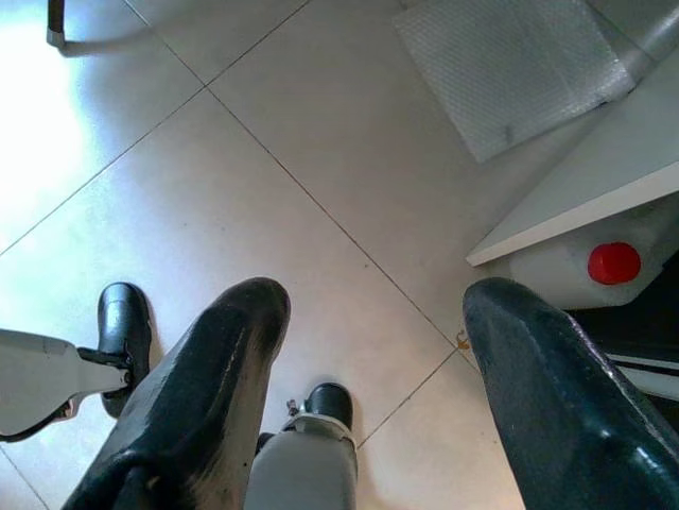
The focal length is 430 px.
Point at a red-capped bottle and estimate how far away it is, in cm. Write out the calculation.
Pixel: (613, 262)
Opposite edges: (611, 242), (616, 283)
Span in the image = sqrt((616 - 611)^2 + (283 - 242)^2) = 41 px
True span: about 4.2 cm
Depth = focal length * true span / span in the image = 430 * 4.2 / 41 = 44.0 cm
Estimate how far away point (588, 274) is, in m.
0.47
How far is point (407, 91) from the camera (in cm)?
62.9
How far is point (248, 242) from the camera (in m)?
0.62
